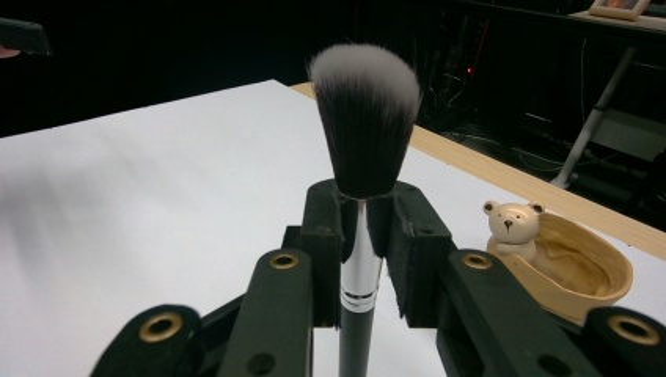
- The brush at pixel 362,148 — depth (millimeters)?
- Looks like 74 mm.
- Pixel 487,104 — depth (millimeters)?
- Looks like 1965 mm.
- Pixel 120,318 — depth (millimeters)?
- Looks like 248 mm.
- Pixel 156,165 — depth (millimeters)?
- Looks like 411 mm.
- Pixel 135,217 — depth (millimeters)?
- Looks like 336 mm.
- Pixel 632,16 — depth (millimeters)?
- Looks like 931 mm.
